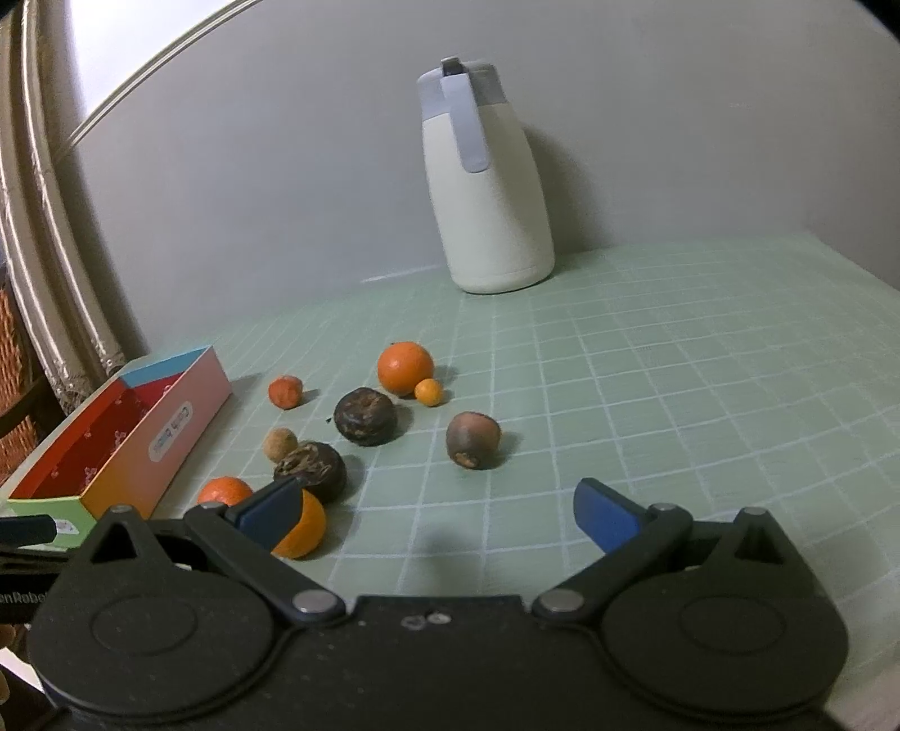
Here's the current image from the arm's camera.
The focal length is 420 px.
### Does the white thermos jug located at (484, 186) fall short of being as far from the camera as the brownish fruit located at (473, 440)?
no

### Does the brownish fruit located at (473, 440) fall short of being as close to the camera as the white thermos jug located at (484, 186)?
no

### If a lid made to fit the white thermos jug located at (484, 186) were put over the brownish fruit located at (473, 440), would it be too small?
no

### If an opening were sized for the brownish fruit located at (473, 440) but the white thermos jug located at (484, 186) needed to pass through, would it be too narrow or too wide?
too narrow

